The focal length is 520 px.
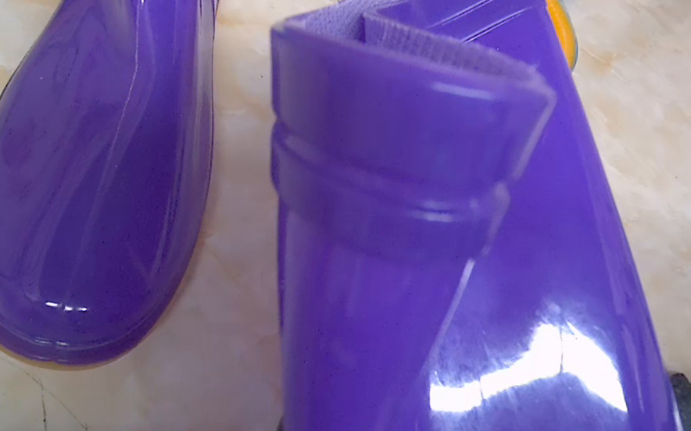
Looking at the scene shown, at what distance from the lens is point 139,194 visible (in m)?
0.17

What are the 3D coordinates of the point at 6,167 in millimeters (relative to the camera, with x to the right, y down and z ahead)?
(-109, -15, 161)

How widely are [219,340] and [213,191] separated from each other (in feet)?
0.20

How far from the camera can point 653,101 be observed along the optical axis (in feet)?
1.48

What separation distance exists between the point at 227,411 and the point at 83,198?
90mm

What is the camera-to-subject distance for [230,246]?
226 mm

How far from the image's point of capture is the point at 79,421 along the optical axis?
177mm

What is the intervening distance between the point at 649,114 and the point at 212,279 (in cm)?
38.6

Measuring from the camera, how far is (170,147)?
17.5 cm

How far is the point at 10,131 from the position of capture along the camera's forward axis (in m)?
0.17

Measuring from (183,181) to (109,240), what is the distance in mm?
33

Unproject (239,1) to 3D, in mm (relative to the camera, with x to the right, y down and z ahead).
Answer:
(-64, -122, 299)

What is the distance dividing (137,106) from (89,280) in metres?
0.05

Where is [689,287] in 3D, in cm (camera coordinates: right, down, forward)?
(21.2, 3.9, 34.9)

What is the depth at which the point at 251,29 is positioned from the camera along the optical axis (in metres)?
0.29

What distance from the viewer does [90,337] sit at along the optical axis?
160mm

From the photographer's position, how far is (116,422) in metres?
0.18
